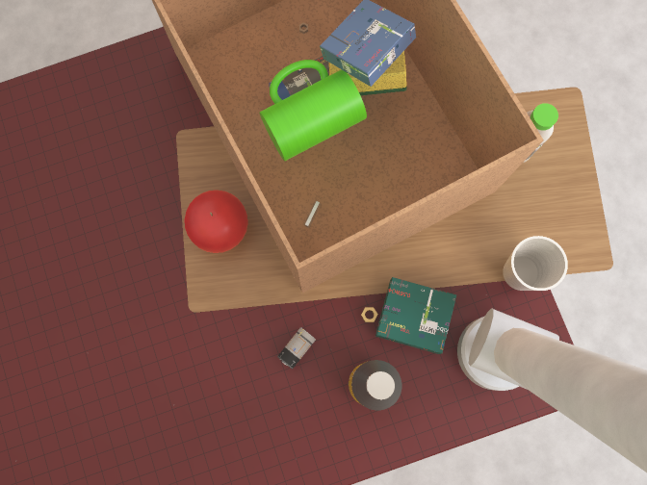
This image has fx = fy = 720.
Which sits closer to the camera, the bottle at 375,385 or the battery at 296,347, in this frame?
The bottle
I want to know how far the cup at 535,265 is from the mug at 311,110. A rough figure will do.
0.38 meters
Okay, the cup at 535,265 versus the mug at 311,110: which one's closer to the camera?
The mug
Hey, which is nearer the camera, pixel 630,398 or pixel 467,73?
Pixel 630,398
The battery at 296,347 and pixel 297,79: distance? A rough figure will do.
0.36 meters
